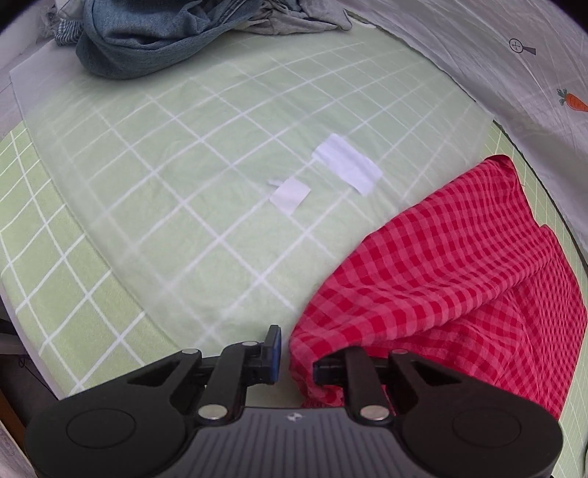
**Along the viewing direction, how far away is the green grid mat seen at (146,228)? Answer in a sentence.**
The depth of the green grid mat seen at (146,228) is 0.165 m.

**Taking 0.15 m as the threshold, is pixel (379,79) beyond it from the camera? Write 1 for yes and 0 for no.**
1

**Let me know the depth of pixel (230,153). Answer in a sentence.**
The estimated depth of pixel (230,153) from the camera is 0.195 m.

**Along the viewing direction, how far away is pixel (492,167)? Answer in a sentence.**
By my estimate, pixel (492,167) is 0.243 m from the camera.

